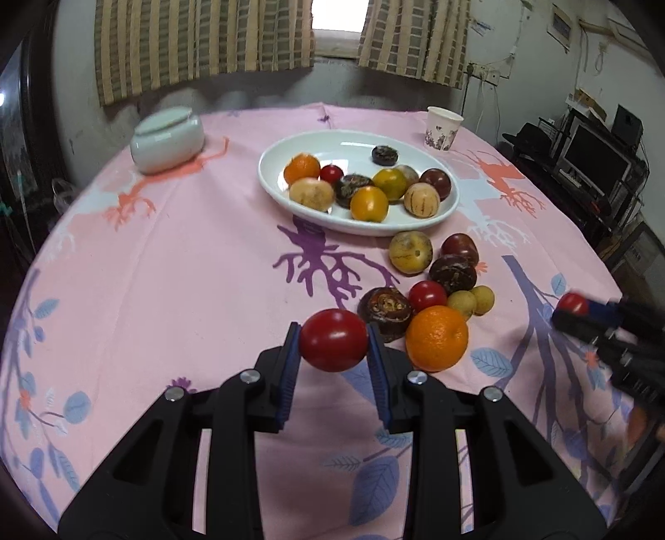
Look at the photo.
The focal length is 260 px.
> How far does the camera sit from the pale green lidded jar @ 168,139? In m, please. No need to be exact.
approximately 0.30 m
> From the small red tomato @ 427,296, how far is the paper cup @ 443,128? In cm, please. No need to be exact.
approximately 37 cm
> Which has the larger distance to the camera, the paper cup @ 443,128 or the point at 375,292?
the paper cup @ 443,128
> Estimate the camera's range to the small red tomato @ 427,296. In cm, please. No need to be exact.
approximately 19 cm
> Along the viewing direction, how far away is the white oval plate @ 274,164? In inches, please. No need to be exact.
approximately 12 in
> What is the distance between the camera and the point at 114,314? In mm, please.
approximately 165 mm
